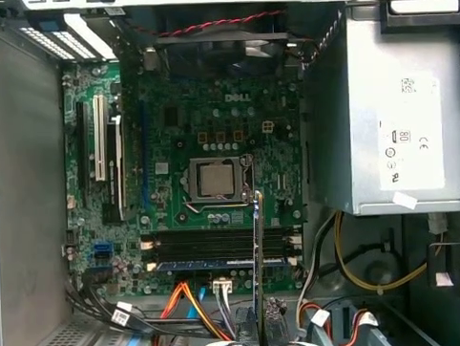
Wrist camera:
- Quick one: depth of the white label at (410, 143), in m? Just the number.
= 0.251
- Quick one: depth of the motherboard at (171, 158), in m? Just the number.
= 0.391
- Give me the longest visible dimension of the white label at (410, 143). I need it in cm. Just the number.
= 7.6
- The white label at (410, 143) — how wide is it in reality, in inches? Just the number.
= 1.7
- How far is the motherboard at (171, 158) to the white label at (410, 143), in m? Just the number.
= 0.230
